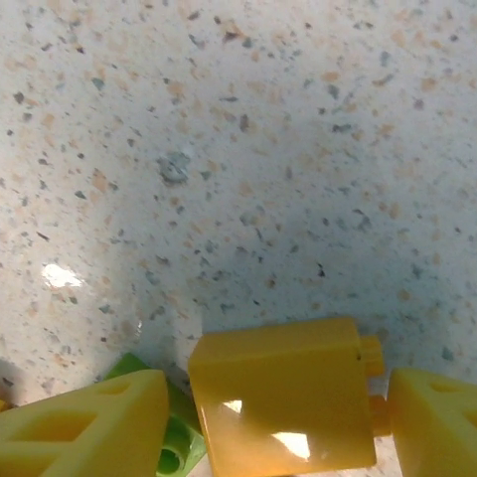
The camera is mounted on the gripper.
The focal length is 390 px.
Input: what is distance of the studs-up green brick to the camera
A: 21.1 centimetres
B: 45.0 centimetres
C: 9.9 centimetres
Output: C
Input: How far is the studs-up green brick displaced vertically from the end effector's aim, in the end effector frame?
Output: 1.8 centimetres down.
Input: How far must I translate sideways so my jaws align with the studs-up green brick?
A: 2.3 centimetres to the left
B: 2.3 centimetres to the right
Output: A
